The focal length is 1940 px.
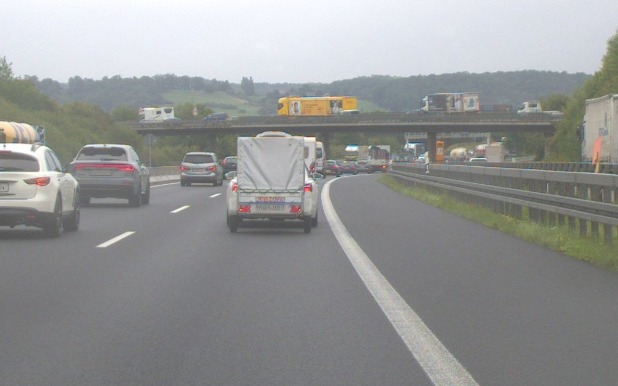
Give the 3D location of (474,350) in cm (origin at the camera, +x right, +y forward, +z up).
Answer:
(127, 1491, -120)

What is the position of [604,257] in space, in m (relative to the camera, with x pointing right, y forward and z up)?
(4.22, 27.74, -0.92)

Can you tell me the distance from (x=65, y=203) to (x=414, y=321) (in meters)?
16.3

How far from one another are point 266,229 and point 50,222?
14.2 feet

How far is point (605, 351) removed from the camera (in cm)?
1481

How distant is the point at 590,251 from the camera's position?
29225mm

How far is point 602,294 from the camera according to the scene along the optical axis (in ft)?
67.8

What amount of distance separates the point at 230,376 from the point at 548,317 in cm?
542

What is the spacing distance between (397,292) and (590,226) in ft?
49.6

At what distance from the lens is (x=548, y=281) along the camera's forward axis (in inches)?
889

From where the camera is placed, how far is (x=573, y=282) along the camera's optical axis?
74.0 ft

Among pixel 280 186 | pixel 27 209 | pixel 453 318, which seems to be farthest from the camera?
pixel 280 186

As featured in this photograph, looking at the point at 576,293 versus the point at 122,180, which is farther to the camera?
the point at 122,180

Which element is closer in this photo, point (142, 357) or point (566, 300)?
point (142, 357)

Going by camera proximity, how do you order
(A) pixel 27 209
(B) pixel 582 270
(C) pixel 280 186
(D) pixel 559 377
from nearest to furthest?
(D) pixel 559 377 < (B) pixel 582 270 < (A) pixel 27 209 < (C) pixel 280 186

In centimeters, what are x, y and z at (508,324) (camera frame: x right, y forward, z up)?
(173, 1689, -114)

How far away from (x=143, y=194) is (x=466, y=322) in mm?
35938

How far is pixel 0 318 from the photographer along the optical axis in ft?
56.0

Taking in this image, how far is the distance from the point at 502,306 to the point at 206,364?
6180mm

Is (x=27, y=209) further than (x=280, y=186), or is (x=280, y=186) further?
(x=280, y=186)

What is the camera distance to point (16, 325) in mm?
16433

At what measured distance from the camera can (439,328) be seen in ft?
54.2

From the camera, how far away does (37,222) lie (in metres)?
33.1
